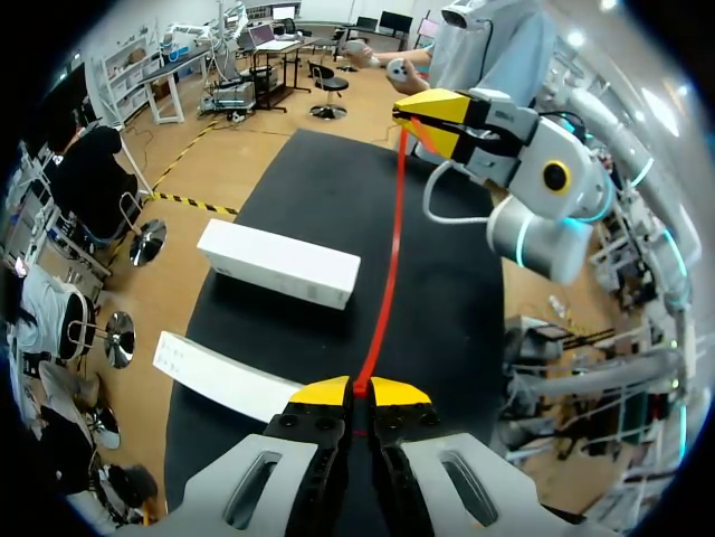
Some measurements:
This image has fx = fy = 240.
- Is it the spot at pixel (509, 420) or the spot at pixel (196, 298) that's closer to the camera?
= spot at pixel (509, 420)
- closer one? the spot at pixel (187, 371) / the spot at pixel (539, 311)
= spot at pixel (187, 371)
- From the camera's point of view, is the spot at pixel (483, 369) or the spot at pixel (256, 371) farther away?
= spot at pixel (483, 369)
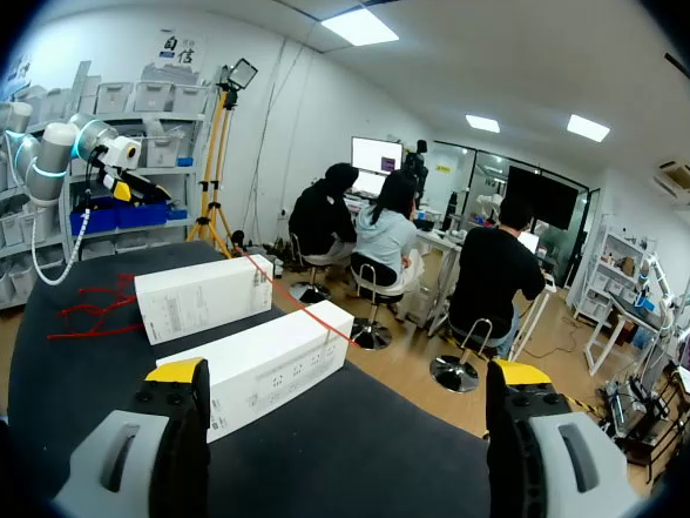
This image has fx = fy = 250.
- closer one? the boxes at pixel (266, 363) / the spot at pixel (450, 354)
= boxes at pixel (266, 363)
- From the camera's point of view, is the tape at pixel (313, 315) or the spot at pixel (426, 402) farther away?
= spot at pixel (426, 402)
